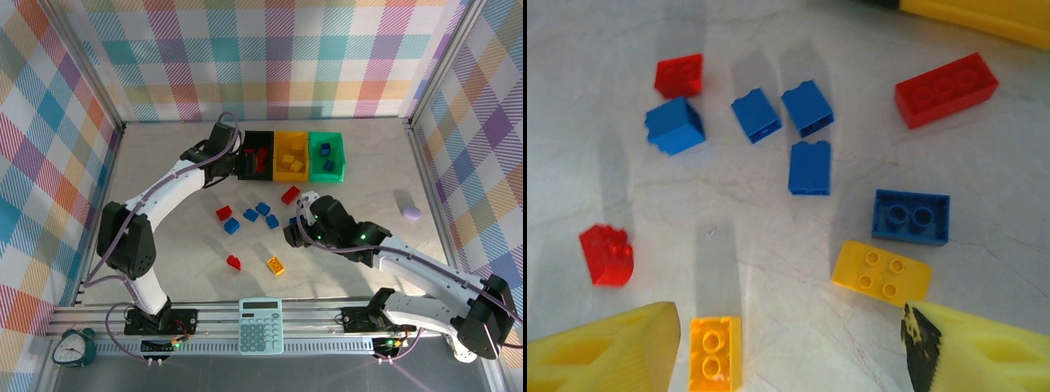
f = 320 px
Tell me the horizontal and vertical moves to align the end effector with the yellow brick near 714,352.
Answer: Left by 0.050 m, then down by 0.121 m.
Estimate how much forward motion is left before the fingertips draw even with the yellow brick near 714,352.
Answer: 0.082 m.
